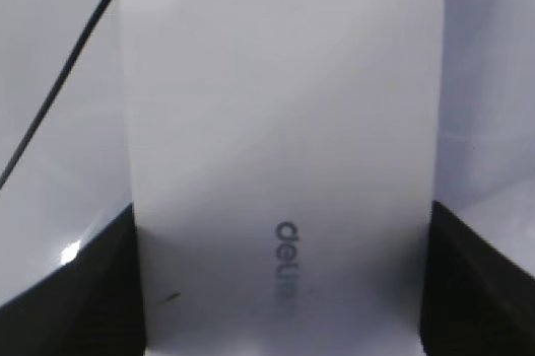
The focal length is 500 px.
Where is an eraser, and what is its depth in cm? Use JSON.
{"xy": [280, 83], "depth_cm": 9.5}
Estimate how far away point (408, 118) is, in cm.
9.8
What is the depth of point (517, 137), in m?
0.139
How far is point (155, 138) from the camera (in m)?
0.097
